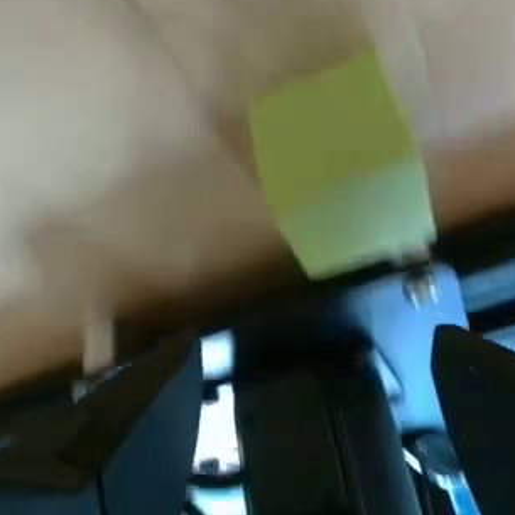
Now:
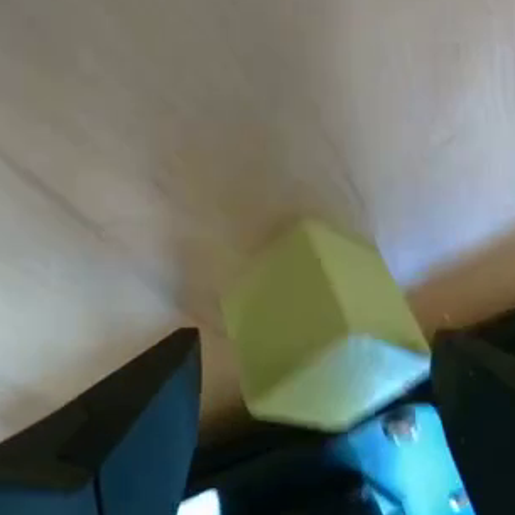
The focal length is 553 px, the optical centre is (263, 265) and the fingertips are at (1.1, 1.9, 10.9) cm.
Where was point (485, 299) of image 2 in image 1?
out of view
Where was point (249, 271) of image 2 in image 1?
[284, 87]
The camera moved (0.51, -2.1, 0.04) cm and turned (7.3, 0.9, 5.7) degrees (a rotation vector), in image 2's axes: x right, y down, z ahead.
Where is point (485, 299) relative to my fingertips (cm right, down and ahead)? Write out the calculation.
In image 1: out of view, so can't triangulate
Estimated depth ≈ 15.4 cm
Right of the camera = (x − centre x) × depth / focal length = (485 − 263) × 15.4 / 553 = 6.2 cm
Down from the camera = (y − centre y) × depth / focal length = (299 − 265) × 15.4 / 553 = 0.9 cm
From the fingertips = (right, down, depth) − fingertips = (6.2, 0.9, 15.4) − (1.1, 1.9, 10.9) = (5.1, -1.0, 4.5) cm
Would closing now pinch that exact spot? no
